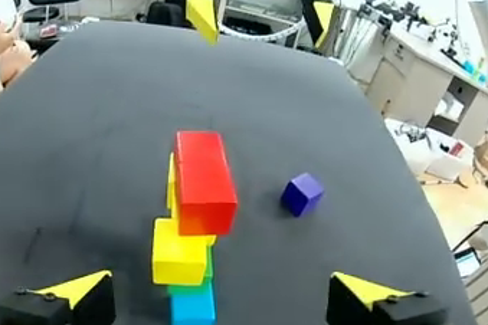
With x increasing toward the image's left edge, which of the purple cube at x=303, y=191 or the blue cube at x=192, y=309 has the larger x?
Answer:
the blue cube
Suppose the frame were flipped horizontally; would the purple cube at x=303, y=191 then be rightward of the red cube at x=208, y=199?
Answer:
no
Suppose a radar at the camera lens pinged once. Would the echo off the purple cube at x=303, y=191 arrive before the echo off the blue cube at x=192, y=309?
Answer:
no
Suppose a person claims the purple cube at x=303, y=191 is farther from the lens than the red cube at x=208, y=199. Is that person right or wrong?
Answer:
right
